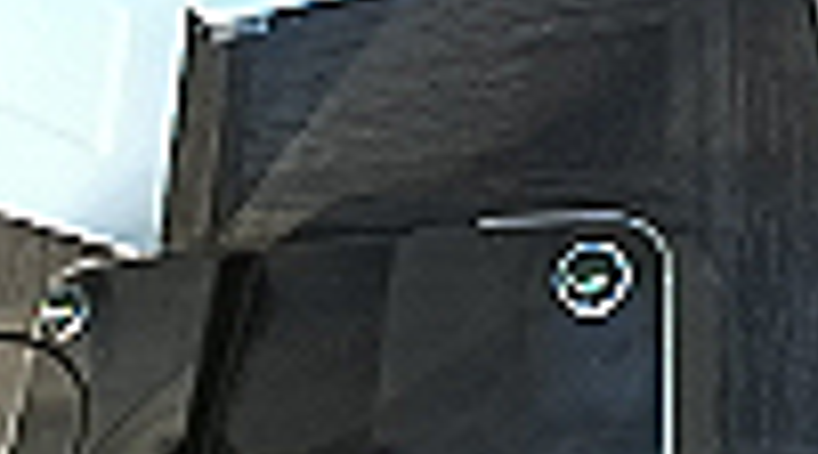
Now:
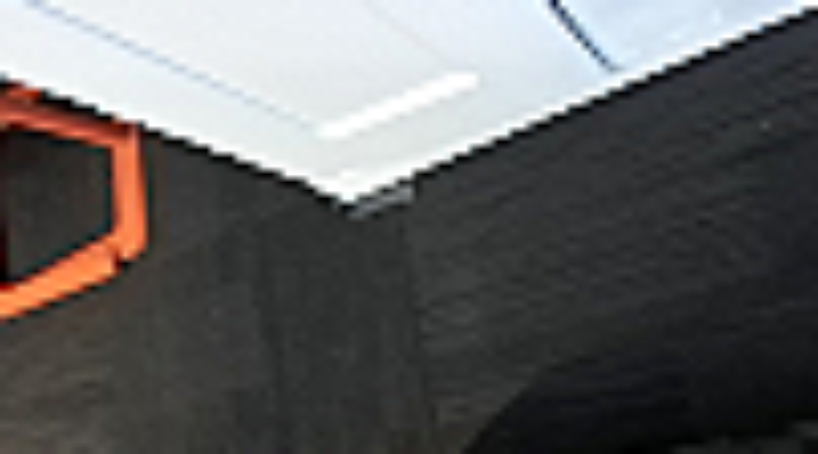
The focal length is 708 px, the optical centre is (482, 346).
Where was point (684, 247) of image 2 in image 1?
[464, 116]
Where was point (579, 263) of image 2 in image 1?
[382, 115]
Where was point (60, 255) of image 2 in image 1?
out of view
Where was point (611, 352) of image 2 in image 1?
[387, 193]
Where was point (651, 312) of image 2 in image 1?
[426, 165]
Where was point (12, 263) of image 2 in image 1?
out of view
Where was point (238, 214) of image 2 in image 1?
hidden
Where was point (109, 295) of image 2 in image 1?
out of view
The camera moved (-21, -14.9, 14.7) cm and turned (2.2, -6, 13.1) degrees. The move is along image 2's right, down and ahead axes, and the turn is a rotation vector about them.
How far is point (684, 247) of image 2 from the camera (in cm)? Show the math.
Same point in image 1: (464, 116)
Lens distortion: small
Corrected for the turn = (464, 116) rotated by (-2.2, 6, -13.1) degrees = (489, 147)
Shift in x = 489 - 684 = -195 px
Pixels from centre = 489 - 482 = 7 px
Depth = (focal length · move right - pixels from centre · move ahead) / shift = (708 · (-21) - 7 · 14.7) / (-195) = (-14868 - 102.9) / (-195) = -14970.9 / (-195) = 76.8 cm
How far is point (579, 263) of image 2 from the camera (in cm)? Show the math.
Same point in image 1: (382, 115)
Lens distortion: small
Corrected for the turn = (382, 115) rotated by (-2.2, 6, -13.1) degrees = (411, 167)
Shift in x = 411 - 579 = -168 px
Pixels from centre = 411 - 482 = -71 px
Depth = (focal length · move right - pixels from centre · move ahead) / shift = (708 · (-21) - (-71) · 14.7) / (-168) = (-14868 - (-1043.7)) / (-168) = -13824.3 / (-168) = 82.3 cm
